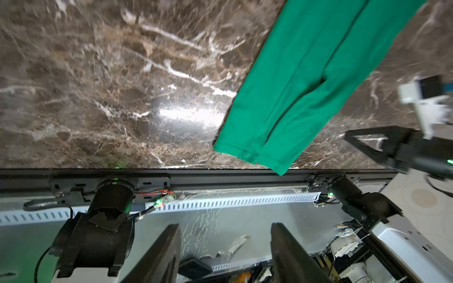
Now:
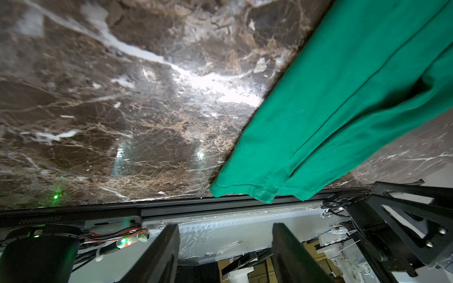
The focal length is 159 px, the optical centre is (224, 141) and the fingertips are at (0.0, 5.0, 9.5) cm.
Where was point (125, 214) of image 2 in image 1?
[161, 175]
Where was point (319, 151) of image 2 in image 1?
[280, 122]
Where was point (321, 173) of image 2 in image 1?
[289, 147]
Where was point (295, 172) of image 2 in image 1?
[268, 139]
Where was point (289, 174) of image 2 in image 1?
[264, 140]
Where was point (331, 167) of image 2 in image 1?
[294, 142]
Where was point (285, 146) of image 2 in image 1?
[258, 115]
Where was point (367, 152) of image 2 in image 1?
[315, 130]
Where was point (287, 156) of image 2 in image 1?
[261, 124]
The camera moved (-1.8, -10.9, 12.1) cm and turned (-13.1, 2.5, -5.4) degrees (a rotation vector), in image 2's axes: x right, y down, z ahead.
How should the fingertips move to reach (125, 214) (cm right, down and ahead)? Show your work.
Match in image 1: (161, 175)
Lens distortion: small
Without the rotation = (161, 175) rotated by (13.1, -2.5, 5.4) degrees = (153, 132)
Disparity in y = 132 - 214 = -82 px
Pixels from centre = 132 - 141 = -9 px
Depth = (focal length × move down - pixels from centre × move ahead) / disparity = (159 × (-10.9) - (-9) × 12.1) / (-82) = (-1733.1 - (-108.9)) / (-82) = -1624.2 / (-82) = 19.8 cm
Right of the camera ≈ -12.4 cm
Down from the camera ≈ 8.5 cm
Offset = (right, down, depth) - fingertips = (-12.4, 8.5, 19.8) - (0.0, 5.0, 9.5) = (-12.4, 3.5, 10.3) cm
Would closing now pinch that exact spot? no
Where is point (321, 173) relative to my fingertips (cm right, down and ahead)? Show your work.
Match in image 1: (289, 147)
Lens distortion: small
Without the rotation = (289, 147) rotated by (13.1, -2.5, 5.4) degrees = (283, 116)
Disparity in y = 116 - 173 = -57 px
Pixels from centre = 116 - 141 = -25 px
Depth = (focal length × move down - pixels from centre × move ahead) / disparity = (159 × (-10.9) - (-25) × 12.1) / (-57) = (-1733.1 - (-302.5)) / (-57) = -1430.6 / (-57) = 25.1 cm
Right of the camera ≈ 15.3 cm
Down from the camera ≈ 4.7 cm
Offset = (right, down, depth) - fingertips = (15.3, 4.7, 25.1) - (0.0, 5.0, 9.5) = (15.3, -0.3, 15.6) cm
Would closing now pinch that exact spot? no
